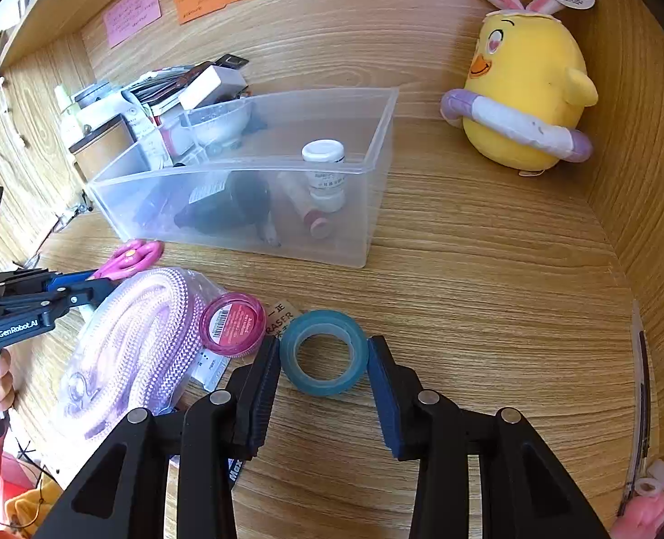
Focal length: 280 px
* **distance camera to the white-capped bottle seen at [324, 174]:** 125 millimetres.
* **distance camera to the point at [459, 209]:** 204 millimetres.
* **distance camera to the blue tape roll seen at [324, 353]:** 140 millimetres.
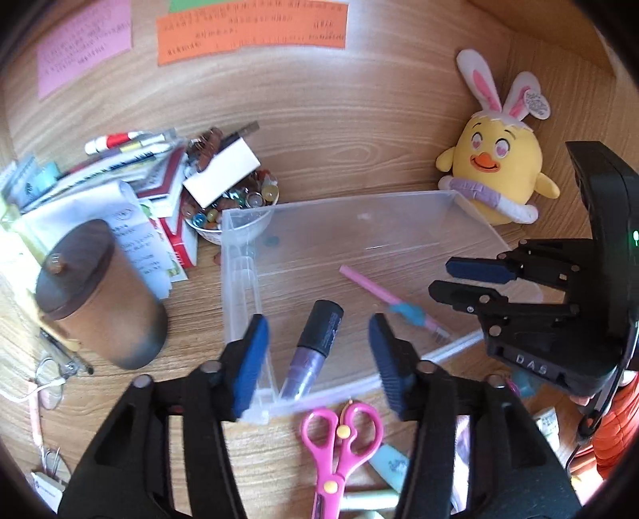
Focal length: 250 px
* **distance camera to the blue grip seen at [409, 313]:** 225 millimetres.
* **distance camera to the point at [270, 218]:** 218 millimetres.
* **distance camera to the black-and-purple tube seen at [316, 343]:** 174 millimetres.
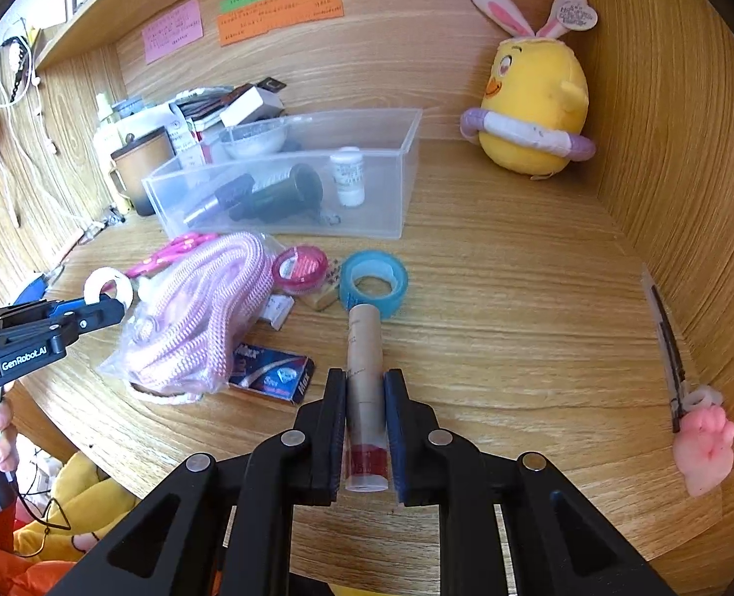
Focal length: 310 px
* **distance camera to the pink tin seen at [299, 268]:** 186 millimetres.
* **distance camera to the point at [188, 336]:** 140 millimetres.
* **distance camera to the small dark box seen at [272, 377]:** 148 millimetres.
